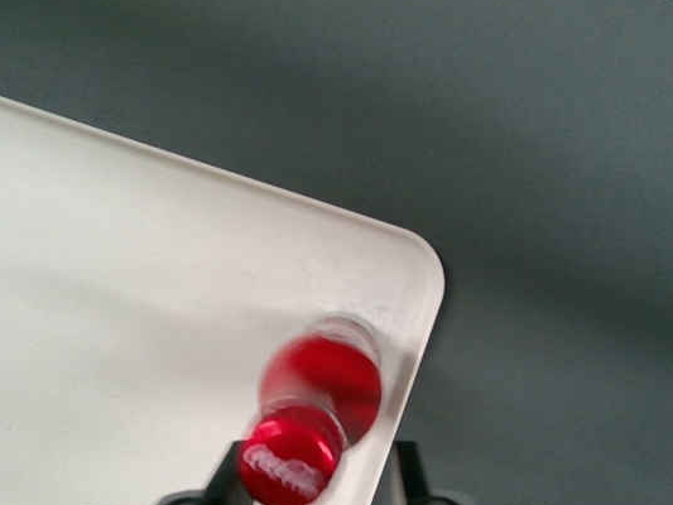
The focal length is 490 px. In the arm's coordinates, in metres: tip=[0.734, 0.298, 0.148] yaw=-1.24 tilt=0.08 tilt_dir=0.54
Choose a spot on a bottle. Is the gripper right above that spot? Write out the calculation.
Bottle: pixel (317, 408)
Spot straight below the gripper: (317, 467)
Error right in the picture ≈ 0.002 m
Error up in the picture ≈ 0.026 m
Picture right, in the arm's axes = (cos(yaw), sin(yaw)) = (cos(-1.24), sin(-1.24)) = (0.325, -0.946)
Picture up, in the arm's axes = (-sin(yaw), cos(yaw)) = (0.946, 0.325)
Move = error right · picture right + error up · picture up = 0.002 · (0.325, -0.946) + 0.026 · (0.946, 0.325) = (0.025, 0.007) m
Target = tip + move = (0.734, 0.298) + (0.025, 0.007) = (0.759, 0.305) m
Distance to move = √(0.025² + 0.007²) = 0.026 m
Lined up (within 0.02 m)? 0.026 ≥ 0.02, so no
